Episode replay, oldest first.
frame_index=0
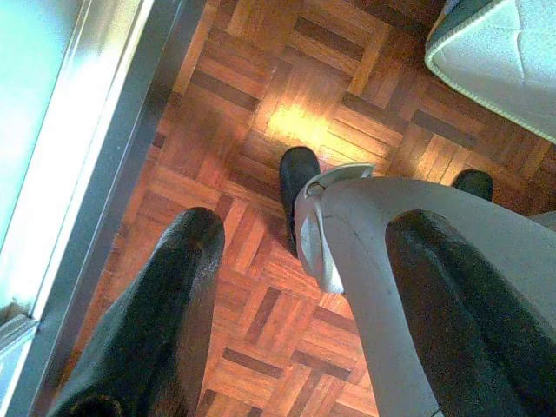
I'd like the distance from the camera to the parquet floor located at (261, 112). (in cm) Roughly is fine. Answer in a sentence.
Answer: It's 60 centimetres away.
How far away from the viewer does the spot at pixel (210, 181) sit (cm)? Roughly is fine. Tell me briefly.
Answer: 62 centimetres from the camera.
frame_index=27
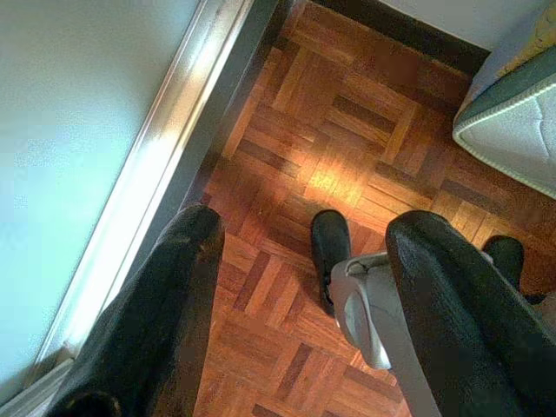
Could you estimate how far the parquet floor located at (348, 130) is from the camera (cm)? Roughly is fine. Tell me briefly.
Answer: Roughly 65 centimetres.
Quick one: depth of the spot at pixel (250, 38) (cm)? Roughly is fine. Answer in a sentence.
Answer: The spot at pixel (250, 38) sits about 55 centimetres away.
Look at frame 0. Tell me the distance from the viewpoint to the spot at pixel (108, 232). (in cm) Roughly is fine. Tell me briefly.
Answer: Close to 59 centimetres.
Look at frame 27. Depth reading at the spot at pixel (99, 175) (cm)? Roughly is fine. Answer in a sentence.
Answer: I'd say 46 centimetres.
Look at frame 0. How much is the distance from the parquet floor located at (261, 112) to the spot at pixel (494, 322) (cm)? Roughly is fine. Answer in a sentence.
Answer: It's about 57 centimetres.
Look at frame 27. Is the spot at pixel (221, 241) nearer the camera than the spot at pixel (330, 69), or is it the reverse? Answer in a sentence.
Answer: The spot at pixel (221, 241) is the nearer one.
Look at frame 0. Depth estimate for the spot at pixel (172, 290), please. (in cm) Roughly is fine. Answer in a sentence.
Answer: It's roughly 7 centimetres from the lens.
